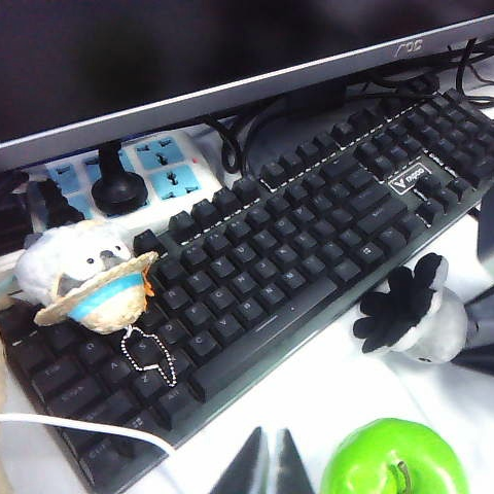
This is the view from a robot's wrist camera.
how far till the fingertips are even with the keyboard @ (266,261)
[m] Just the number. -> 0.22
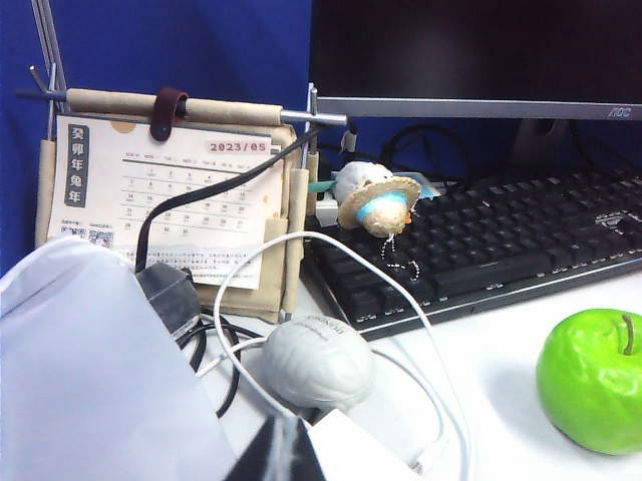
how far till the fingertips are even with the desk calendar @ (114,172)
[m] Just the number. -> 0.26
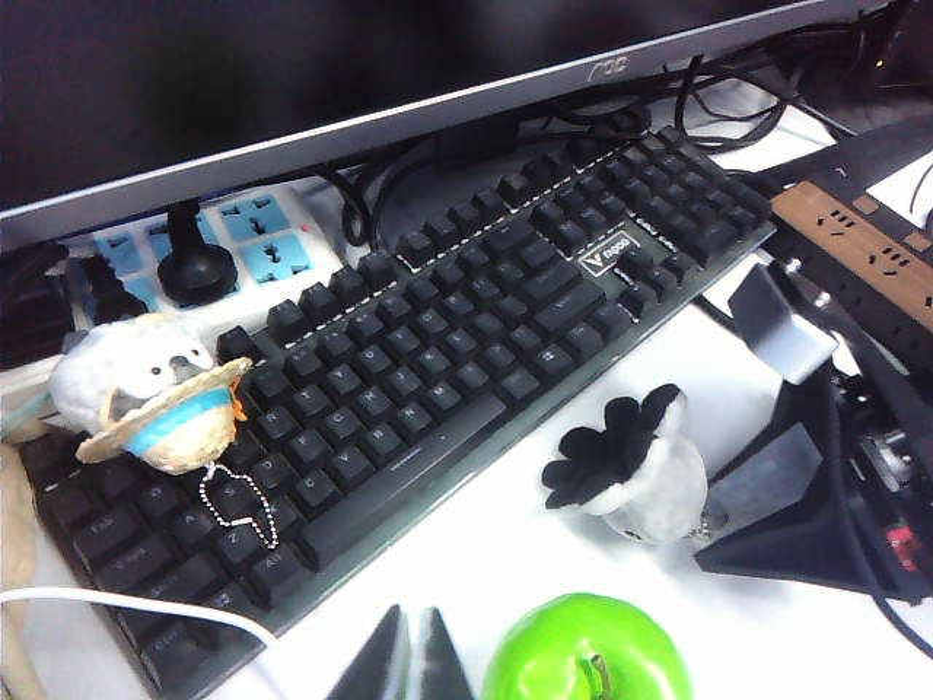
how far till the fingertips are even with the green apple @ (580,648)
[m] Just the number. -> 0.09
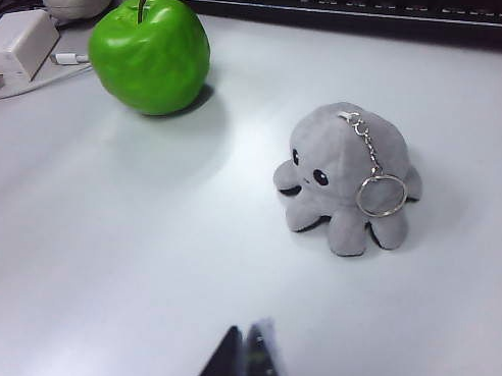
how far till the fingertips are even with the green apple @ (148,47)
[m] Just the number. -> 0.22
